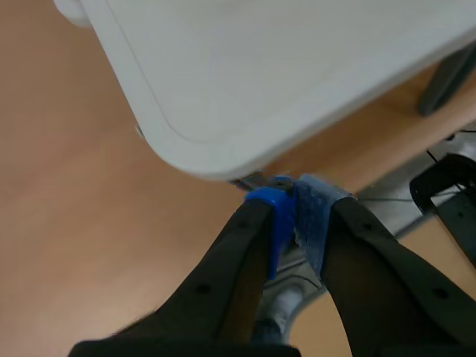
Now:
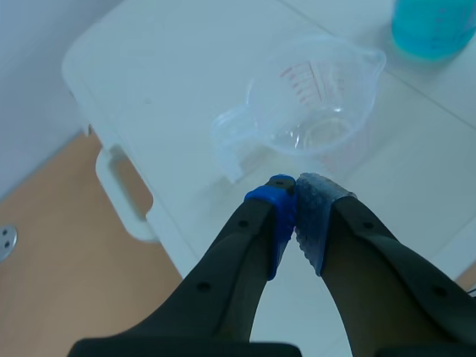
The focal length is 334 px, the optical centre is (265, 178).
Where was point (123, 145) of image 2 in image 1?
out of view
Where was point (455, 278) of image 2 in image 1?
[386, 73]
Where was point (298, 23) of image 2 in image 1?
out of view
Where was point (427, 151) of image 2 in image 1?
out of view
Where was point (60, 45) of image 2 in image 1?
out of view
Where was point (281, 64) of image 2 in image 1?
out of view
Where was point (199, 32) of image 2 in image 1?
out of view
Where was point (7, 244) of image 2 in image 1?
out of view
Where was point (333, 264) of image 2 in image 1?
on the gripper
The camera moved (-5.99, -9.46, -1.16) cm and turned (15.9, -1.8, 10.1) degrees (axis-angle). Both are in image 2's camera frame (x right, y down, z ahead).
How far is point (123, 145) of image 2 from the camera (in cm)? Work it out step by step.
Match in image 1: out of view, so can't triangulate
Estimated depth ≈ 37.3 cm
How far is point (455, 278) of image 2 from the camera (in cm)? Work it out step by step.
Match in image 1: (386, 73)
Lens distortion: small
With the camera's turn undone = (386, 73) rotated by (-15.9, 1.8, -10.1) degrees = (380, 149)
Parallax in y = 149 − 278 = -129 px
Pixels from centre = 149 − 178 = -29 px
Depth = (focal length × move down − pixels from centre × move ahead) / parallax = (334 × (-9.46) − (-29) × (-1.16)) / (-129) = (-3159.64 − 33.64) / (-129) = -3193.28 / (-129) = 24.8 cm
